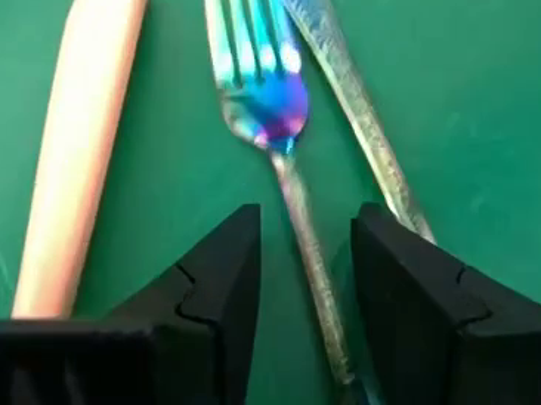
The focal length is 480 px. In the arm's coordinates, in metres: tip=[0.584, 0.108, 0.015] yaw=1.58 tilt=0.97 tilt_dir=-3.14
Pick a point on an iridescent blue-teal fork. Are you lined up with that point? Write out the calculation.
Iridescent blue-teal fork: at (269, 98)
Where the gripper would land if lowered vertically: (305, 226)
Offset right in the image ~ -0.009 m
Offset up in the image ~ 0.029 m
Image right, in the arm's axes = (cos(yaw), sin(yaw)) = (cos(1.58), sin(1.58)) = (-0.009, 1.000)
Image up, in the arm's axes = (-sin(yaw), cos(yaw)) = (-1.000, -0.009)
Move = offset right * image right + offset up * image up = -0.009 * (-0.009, 1.000) + 0.029 * (-1.000, -0.009) = (-0.029, -0.009) m
New position = tip + move = (0.584, 0.108) + (-0.029, -0.009) = (0.555, 0.099) m
Length of the move = sqrt((-0.029)**2 + (-0.009)**2) = 0.030 m
Lined up (within 0.02 m)? 0.030 >= 0.02, so no
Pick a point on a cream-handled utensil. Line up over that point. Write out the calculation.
Cream-handled utensil: at (77, 129)
Where the gripper would land if lowered vertically: (305, 226)
Offset right in the image ~ -0.052 m
Offset up in the image ~ 0.017 m
Image right, in the arm's axes = (cos(yaw), sin(yaw)) = (cos(1.58), sin(1.58)) = (-0.009, 1.000)
Image up, in the arm's axes = (-sin(yaw), cos(yaw)) = (-1.000, -0.009)
Move = offset right * image right + offset up * image up = -0.052 * (-0.009, 1.000) + 0.017 * (-1.000, -0.009) = (-0.017, -0.052) m
New position = tip + move = (0.584, 0.108) + (-0.017, -0.052) = (0.567, 0.056) m
Length of the move = sqrt((-0.017)**2 + (-0.052)**2) = 0.055 m
Lined up before moving (within 0.02 m)? 0.055 >= 0.02, so no
